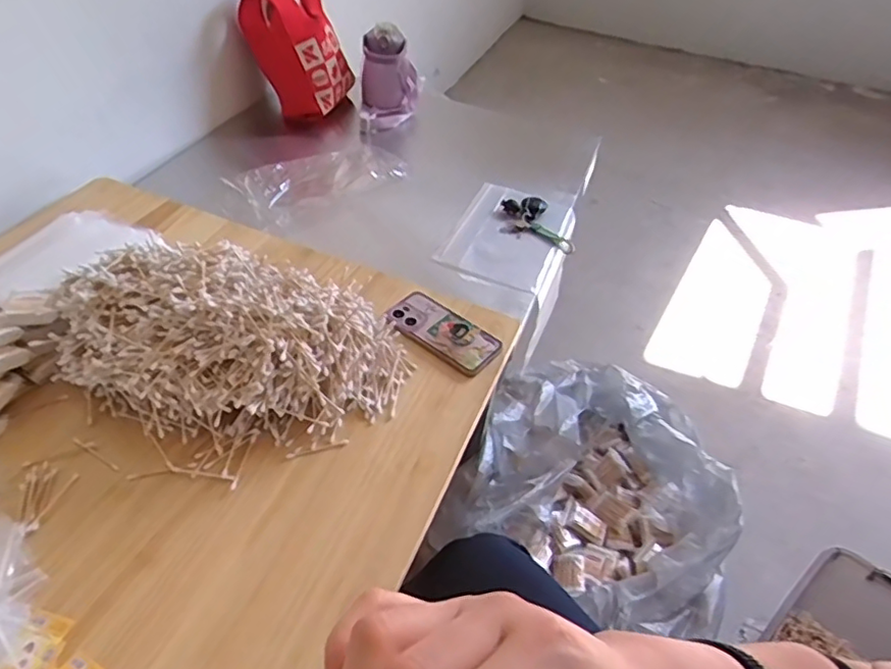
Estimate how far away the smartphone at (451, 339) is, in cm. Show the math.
Edge pixels: (397, 302), (490, 363)
Real size across the line of sight: about 15.2 cm
Size in the image = sqrt((490 - 397)^2 + (363 - 302)^2) = 111 px
Focal length: about 610 px
Distance from the camera = focal length * real size / size in the image = 610 * 15.2 / 111 = 83.5 cm
